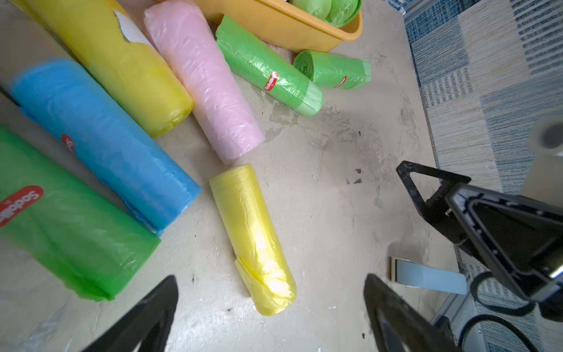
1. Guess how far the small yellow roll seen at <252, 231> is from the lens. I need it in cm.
17.6 cm
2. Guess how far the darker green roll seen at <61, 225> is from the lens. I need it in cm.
11.1 cm
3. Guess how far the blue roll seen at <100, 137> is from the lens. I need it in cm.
12.7 cm
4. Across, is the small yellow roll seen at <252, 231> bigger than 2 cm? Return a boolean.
true
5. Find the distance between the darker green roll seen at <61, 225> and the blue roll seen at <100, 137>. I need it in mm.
52 mm
